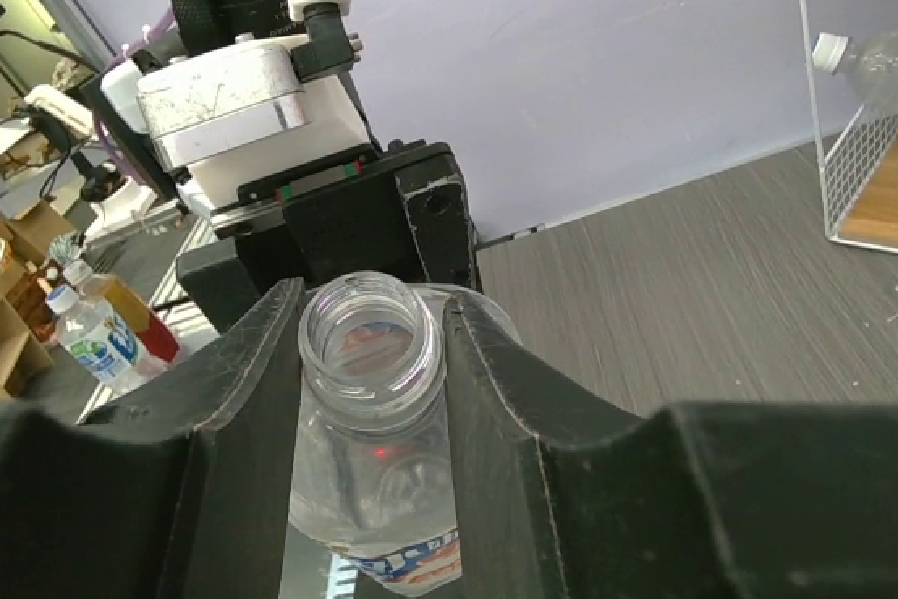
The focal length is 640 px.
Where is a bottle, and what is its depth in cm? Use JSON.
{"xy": [94, 334], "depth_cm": 72.5}
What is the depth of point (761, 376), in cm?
47.6
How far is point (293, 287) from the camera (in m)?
0.138
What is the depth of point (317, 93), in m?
0.197
